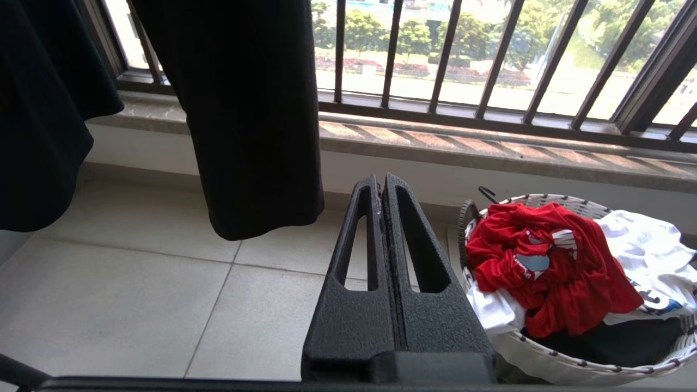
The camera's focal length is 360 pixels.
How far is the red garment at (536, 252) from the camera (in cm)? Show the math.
Real size ≈ 21.7 cm
Endpoints: (508, 204), (583, 332)
Size in the image = √((583 - 508)² + (332 - 204)²) = 148 px
Distance from the camera = focal length × real size / size in the image = 360 × 21.7 / 148 = 52.8 cm
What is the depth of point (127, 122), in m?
0.977
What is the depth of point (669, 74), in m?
0.827
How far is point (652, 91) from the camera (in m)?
0.854
